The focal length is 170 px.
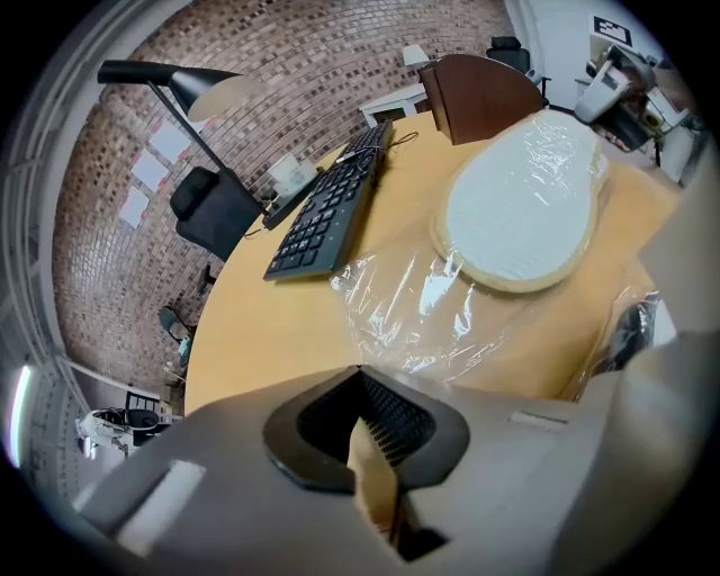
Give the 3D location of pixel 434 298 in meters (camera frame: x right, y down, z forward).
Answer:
(0.056, 0.010, 0.119)

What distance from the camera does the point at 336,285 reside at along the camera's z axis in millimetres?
158

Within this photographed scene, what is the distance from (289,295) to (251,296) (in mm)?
101

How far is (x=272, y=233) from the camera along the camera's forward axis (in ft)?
1.060

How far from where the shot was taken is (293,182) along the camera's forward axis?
33.4cm

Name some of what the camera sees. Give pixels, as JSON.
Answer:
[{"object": "film", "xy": [428, 309]}]

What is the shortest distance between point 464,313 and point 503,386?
54 mm

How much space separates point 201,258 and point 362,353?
5.968ft

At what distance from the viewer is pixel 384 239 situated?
0.161 meters

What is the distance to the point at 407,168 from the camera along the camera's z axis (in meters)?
0.209

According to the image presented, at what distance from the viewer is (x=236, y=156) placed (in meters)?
0.910

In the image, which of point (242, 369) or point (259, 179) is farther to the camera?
point (259, 179)

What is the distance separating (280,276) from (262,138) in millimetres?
1434

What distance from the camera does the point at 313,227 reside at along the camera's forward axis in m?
0.182

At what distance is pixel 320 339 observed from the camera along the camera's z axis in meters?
0.141

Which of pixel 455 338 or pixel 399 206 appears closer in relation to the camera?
pixel 455 338

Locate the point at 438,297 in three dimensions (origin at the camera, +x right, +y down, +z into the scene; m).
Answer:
(0.059, 0.009, 0.119)

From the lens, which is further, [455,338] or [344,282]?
[344,282]
